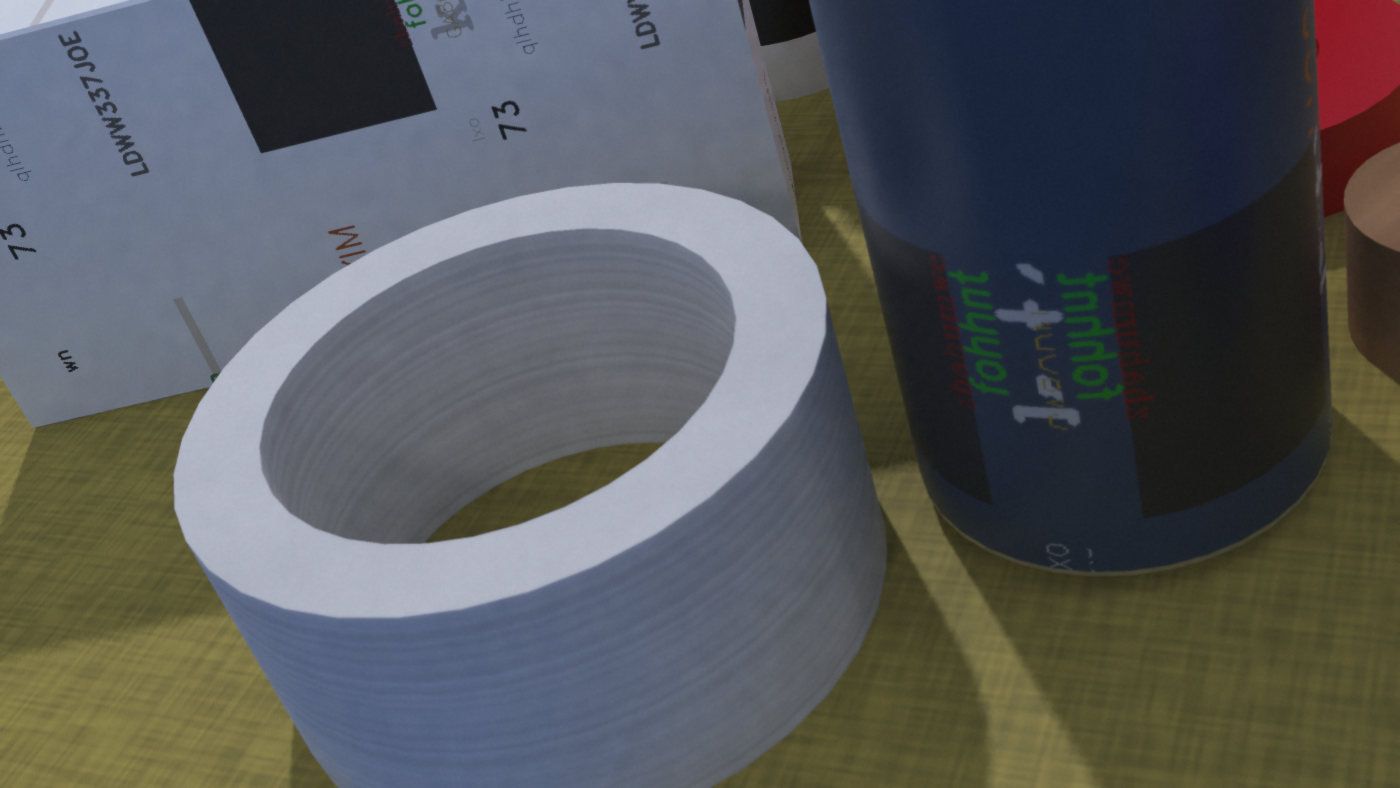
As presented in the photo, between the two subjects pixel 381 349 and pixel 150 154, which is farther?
pixel 150 154

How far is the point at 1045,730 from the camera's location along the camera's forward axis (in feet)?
0.801

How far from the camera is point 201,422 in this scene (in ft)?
0.897

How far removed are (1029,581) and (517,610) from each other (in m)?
0.087

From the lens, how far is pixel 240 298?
35.9 cm

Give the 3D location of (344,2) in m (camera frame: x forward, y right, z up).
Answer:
(0.320, -0.066, 0.073)

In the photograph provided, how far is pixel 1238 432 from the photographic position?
24.4 cm

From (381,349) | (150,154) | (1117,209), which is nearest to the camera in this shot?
(1117,209)

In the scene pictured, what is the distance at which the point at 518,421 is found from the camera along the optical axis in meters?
0.316

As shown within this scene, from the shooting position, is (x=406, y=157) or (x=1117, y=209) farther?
(x=406, y=157)

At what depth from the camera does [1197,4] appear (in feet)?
0.670

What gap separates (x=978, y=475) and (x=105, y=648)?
0.163 meters

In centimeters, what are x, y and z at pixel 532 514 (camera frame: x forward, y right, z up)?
(31.2, -3.0, -2.2)

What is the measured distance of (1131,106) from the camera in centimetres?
21.0

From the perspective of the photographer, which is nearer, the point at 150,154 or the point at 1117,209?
the point at 1117,209

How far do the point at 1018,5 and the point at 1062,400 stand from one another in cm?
6.1

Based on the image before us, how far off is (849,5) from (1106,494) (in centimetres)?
8.1

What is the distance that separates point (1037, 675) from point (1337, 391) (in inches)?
2.99

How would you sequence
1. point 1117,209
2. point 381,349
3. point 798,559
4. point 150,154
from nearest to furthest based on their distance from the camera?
1. point 1117,209
2. point 798,559
3. point 381,349
4. point 150,154

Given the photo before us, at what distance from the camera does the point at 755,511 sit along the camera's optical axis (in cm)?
23.5

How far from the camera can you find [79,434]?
14.67 inches

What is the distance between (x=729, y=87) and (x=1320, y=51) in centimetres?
11.4

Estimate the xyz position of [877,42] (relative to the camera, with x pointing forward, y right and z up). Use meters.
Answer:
(0.217, 0.022, 0.044)
